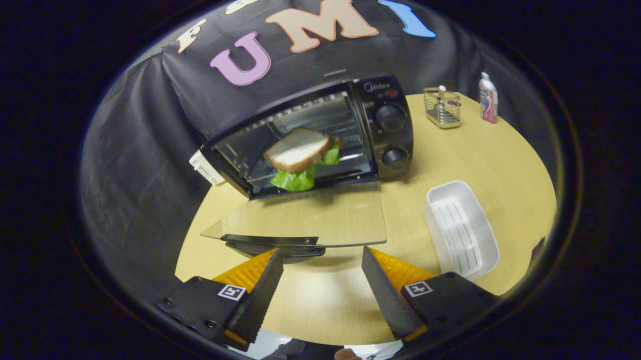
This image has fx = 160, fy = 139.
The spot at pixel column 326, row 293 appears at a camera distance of 17.9 cm.
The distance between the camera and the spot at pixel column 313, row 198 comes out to 30.4 cm.
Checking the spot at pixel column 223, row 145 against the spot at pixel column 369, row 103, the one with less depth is the spot at pixel column 369, row 103.
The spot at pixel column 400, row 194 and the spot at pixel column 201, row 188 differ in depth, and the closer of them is the spot at pixel column 400, row 194.
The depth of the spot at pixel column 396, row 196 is 24.2 cm.
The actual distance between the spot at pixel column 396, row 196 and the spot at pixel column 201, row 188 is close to 101.3 cm.
